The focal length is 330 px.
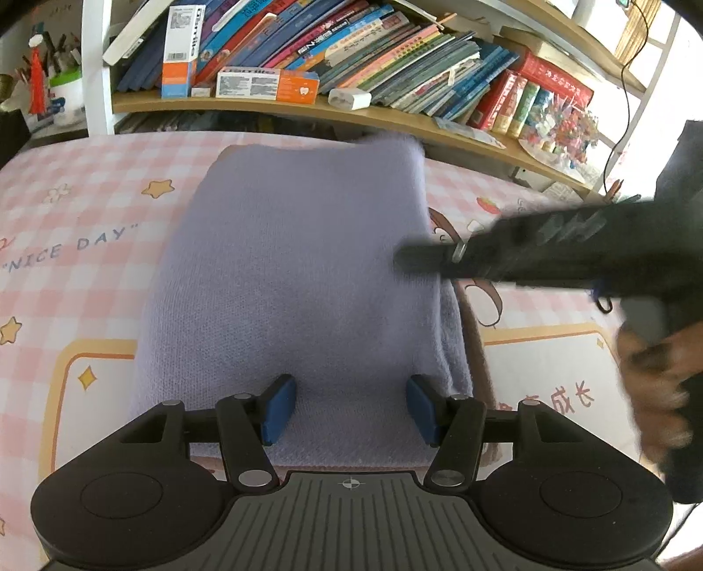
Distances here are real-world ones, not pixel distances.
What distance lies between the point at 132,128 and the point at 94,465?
21.29 inches

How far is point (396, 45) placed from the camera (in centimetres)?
38.7

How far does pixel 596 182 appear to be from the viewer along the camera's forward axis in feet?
1.757

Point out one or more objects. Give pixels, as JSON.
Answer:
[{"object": "pink checked mat", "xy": [65, 211]}, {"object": "lavender garment", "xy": [290, 272]}]

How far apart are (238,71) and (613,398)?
1.984ft

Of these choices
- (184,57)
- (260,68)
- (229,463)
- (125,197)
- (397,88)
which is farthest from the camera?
(397,88)

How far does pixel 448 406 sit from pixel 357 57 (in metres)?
0.518

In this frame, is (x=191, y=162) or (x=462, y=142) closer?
(x=191, y=162)

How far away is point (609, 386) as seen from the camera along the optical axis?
0.259 metres

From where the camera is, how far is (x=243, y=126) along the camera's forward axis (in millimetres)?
501

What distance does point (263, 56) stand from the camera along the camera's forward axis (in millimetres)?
373

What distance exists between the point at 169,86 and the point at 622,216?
0.508 meters

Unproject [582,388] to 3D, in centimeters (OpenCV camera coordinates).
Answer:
(21.9, 8.3, 24.8)

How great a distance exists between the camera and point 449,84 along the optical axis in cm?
44.3

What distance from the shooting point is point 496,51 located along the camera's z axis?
0.402m

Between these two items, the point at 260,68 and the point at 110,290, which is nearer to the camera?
the point at 110,290

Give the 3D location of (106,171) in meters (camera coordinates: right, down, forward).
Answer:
(-0.291, -0.153, 0.281)

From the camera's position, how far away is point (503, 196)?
45.5cm
